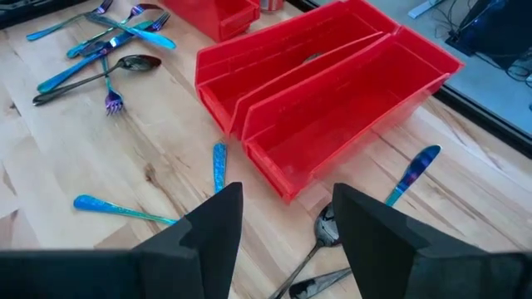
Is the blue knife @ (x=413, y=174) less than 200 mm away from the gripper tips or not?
No.
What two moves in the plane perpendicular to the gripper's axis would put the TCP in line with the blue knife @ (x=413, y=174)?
Right: 201 mm, then down: 114 mm.
